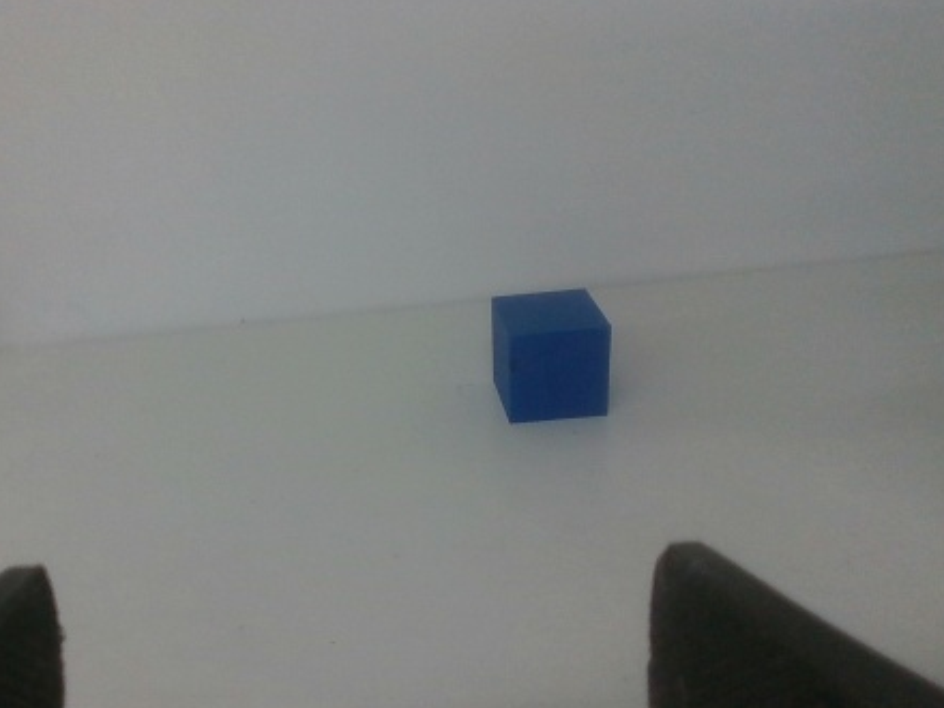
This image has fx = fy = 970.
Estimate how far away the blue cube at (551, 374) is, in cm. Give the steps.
Real span ≈ 6.7 cm
Edge pixels: (551, 292), (551, 419)
Span in the image = 419 - 292 = 127 px
Depth = focal length * real span / span in the image = 970 * 6.7 / 127 = 51.2 cm
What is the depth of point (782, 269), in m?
0.640
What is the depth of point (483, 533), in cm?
41.7
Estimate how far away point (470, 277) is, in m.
0.634
